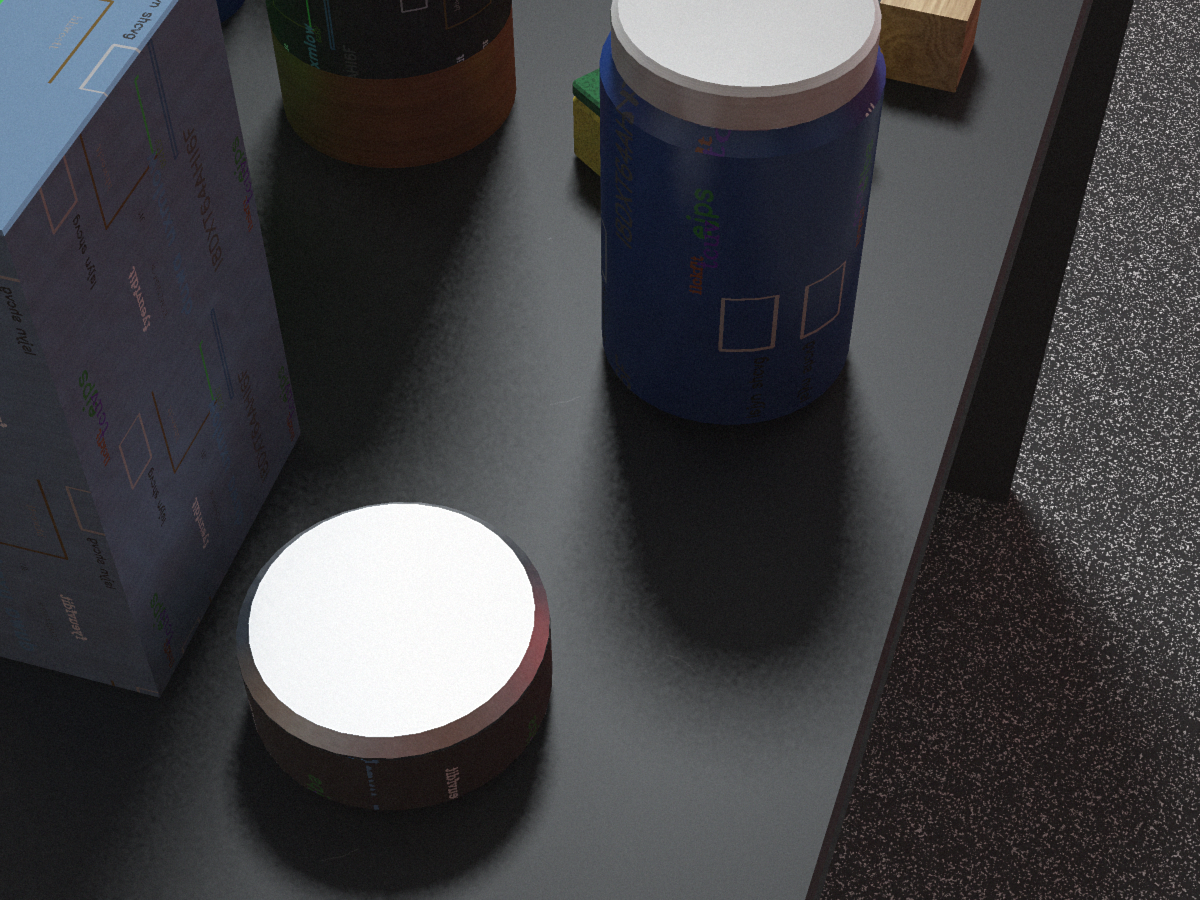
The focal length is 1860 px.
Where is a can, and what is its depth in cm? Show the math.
Pixel: (396, 655)
Edges: (247, 694), (549, 618)
Size in pixels = √((549 − 247)² + (694 − 618)²) = 311 px
Real size ≈ 8.2 cm
Distance = focal length × real size / size in pixels = 1860 × 8.2 / 311 = 49.0 cm
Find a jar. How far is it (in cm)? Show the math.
Pixel: (735, 198)
Edges: (601, 212), (867, 212)
Size in pixels = 867 − 601 = 266 px
Real size ≈ 7.8 cm
Distance = focal length × real size / size in pixels = 1860 × 7.8 / 266 = 54.5 cm
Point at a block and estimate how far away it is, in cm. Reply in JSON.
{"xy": [928, 40], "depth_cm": 68.7}
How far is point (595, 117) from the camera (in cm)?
65.1
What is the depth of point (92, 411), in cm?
44.7
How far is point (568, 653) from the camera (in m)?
0.535
